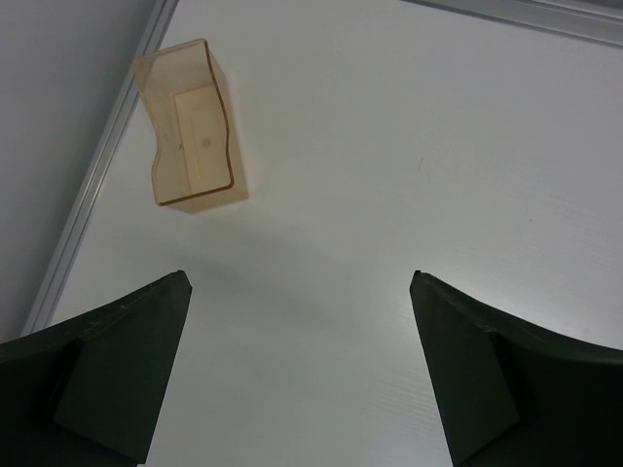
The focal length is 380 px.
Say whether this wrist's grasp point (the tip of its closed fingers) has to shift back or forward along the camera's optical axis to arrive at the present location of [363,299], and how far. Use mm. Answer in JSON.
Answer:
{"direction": "forward", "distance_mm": 242}

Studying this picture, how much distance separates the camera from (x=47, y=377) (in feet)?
0.24

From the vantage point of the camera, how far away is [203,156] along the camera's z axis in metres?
0.43

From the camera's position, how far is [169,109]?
43.2cm

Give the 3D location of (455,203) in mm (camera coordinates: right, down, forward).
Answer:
(144, -31, 393)

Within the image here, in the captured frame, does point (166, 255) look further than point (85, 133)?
No

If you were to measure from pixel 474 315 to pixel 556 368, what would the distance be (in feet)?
0.11

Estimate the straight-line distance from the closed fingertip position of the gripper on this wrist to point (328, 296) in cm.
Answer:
25.2

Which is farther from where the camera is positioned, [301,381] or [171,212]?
[171,212]

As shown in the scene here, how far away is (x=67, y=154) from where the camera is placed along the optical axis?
494mm

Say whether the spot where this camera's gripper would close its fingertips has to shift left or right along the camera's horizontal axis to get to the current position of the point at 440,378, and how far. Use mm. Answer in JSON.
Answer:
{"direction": "right", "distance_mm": 46}

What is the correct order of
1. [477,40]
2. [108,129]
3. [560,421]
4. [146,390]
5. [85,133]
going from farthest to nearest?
[85,133]
[108,129]
[477,40]
[146,390]
[560,421]

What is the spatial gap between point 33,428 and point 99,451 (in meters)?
0.03

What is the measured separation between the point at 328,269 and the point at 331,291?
0.02 meters

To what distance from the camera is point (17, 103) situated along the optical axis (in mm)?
416

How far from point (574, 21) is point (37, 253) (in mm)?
697

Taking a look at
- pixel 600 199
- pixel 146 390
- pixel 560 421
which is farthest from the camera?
pixel 600 199

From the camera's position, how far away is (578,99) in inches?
15.39

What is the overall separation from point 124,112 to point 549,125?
0.48 m

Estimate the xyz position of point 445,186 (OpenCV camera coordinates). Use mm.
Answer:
(136, -50, 397)

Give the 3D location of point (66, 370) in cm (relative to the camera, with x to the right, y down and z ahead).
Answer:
(-5.1, 2.8, 7.8)

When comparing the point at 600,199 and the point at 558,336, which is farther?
the point at 600,199

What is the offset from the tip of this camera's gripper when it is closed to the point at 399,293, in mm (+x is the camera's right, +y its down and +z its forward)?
(93, 42, 239)

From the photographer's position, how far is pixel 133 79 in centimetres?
46.7

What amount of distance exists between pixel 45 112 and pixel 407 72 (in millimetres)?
425

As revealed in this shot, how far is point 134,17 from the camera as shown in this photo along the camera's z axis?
51.8cm

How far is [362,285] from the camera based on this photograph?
1.290 feet
